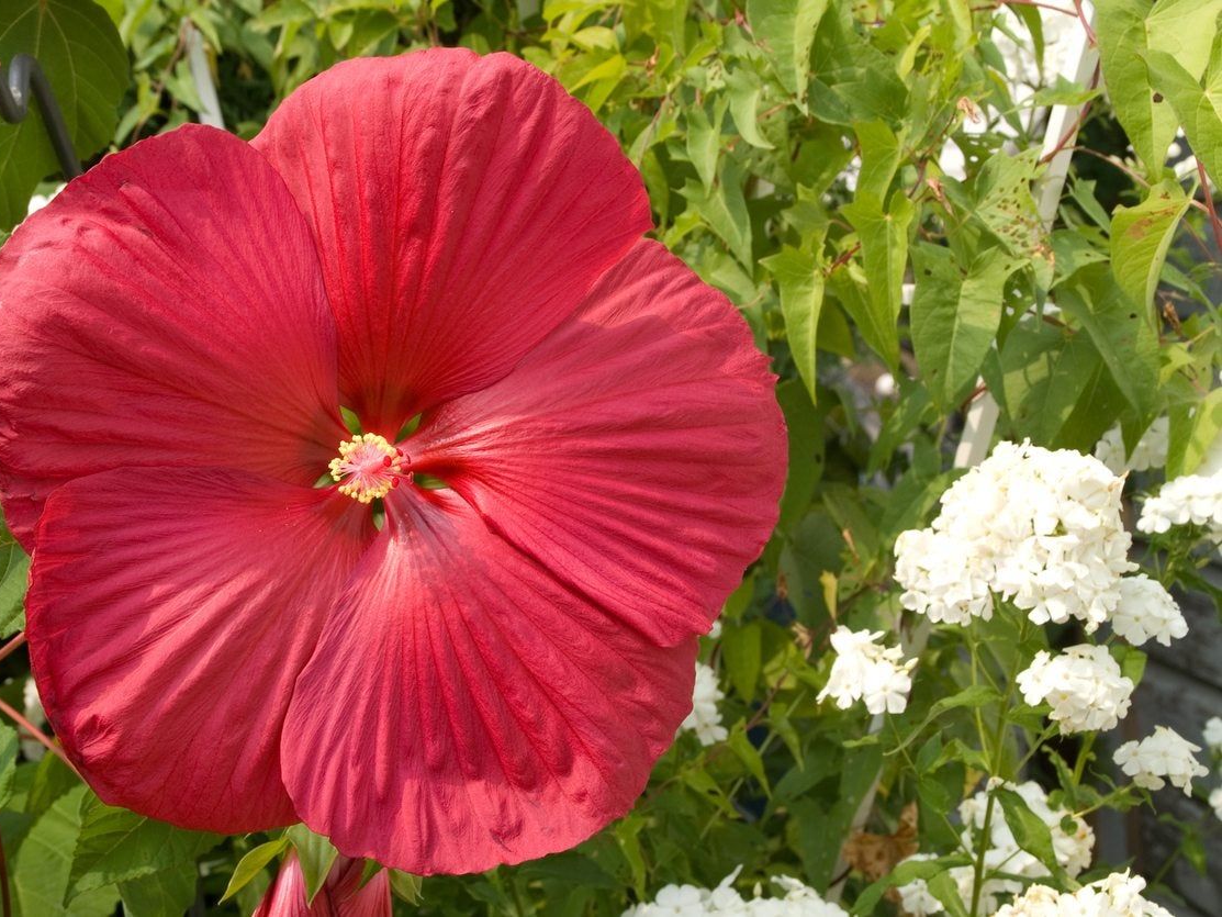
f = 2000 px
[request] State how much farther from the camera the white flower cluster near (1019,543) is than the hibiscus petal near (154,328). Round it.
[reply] About 15 cm further away.
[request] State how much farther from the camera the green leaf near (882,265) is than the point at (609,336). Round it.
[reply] About 14 cm further away.
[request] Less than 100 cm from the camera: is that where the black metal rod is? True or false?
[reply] True
